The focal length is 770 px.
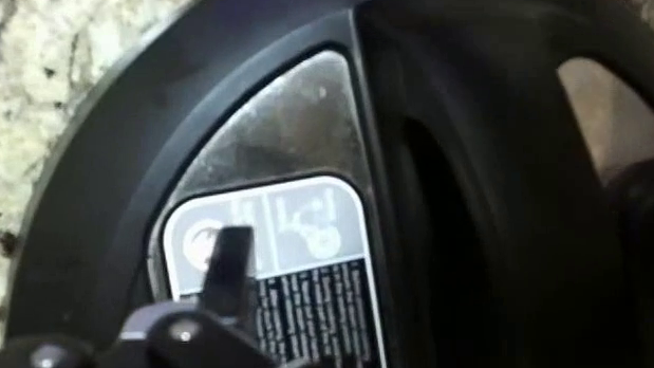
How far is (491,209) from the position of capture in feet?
0.528

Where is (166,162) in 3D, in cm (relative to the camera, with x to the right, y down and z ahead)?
(-3.5, -0.5, 17.0)

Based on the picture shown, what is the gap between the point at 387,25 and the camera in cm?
17.5

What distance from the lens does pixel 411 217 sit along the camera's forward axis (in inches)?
6.78

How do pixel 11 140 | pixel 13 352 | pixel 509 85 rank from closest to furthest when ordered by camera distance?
1. pixel 13 352
2. pixel 509 85
3. pixel 11 140

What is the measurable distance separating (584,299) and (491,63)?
0.182 feet

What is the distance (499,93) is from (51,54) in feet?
0.382

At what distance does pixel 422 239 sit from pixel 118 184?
68mm

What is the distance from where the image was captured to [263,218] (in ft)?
0.560

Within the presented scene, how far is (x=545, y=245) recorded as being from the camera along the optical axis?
16.4cm

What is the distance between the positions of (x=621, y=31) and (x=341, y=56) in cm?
8.5

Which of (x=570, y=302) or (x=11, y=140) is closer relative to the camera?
(x=570, y=302)

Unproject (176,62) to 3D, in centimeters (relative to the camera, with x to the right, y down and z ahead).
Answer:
(-3.4, -2.7, 17.5)

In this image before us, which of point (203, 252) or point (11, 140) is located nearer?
point (203, 252)

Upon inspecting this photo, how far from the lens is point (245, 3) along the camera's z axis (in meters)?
0.178

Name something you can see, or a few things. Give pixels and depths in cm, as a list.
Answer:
- handle [522,180]: 16.5 cm

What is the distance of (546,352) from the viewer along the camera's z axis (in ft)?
0.533

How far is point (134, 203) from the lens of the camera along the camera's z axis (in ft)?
0.556
